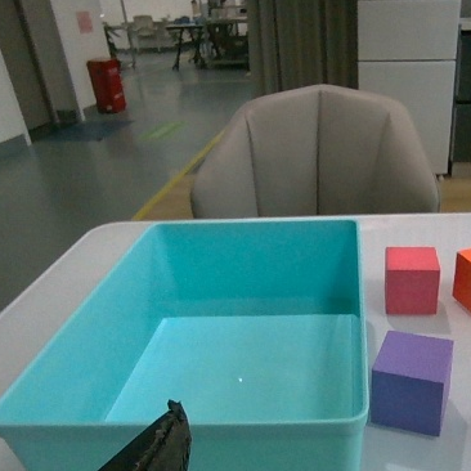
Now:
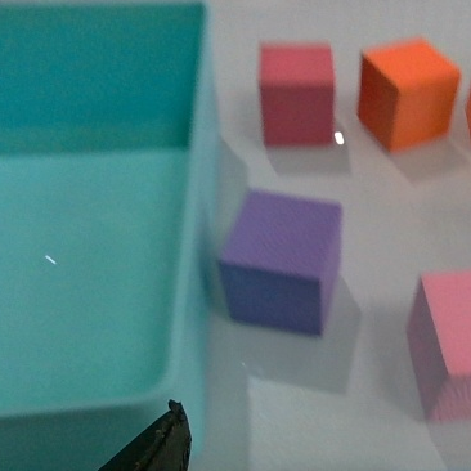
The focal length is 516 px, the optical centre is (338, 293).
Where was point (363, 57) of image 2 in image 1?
[458, 254]
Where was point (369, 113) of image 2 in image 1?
[463, 293]
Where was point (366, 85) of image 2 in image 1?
[460, 273]
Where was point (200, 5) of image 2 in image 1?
[352, 222]
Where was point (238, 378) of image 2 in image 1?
[379, 462]
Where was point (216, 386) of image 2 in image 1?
[363, 467]
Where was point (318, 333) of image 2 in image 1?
[436, 435]
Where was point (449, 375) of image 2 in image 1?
out of view
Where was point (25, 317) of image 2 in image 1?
[225, 415]
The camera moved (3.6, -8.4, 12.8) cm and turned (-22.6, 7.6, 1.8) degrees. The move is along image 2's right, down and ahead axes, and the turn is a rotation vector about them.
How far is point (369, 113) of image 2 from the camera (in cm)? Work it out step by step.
In image 1: (463, 293)
Lens distortion: small
Without the rotation = (463, 293) rotated by (22.6, -7.6, -1.8) degrees = (395, 77)
Parallax in y = 77 - 113 = -36 px
Pixels from centre = 77 - 293 = -216 px
Depth = (focal length · move down - pixels from centre · move ahead) / parallax = (516 · (-8.4) - (-216) · 12.8) / (-36) = (-4334.4 - (-2764.8)) / (-36) = -1569.6 / (-36) = 43.6 cm
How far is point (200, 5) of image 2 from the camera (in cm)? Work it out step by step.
In image 1: (352, 222)
Lens distortion: small
Without the rotation = (352, 222) rotated by (22.6, -7.6, -1.8) degrees = (273, -11)
Parallax in x = 273 - 200 = 73 px
Pixels from centre = 273 - 338 = -65 px
Depth = (focal length · move right - pixels from centre · move ahead) / parallax = (516 · 3.6 - (-65) · 12.8) / 73 = (1857.6 - (-832)) / 73 = 2689.6 / 73 = 36.8 cm
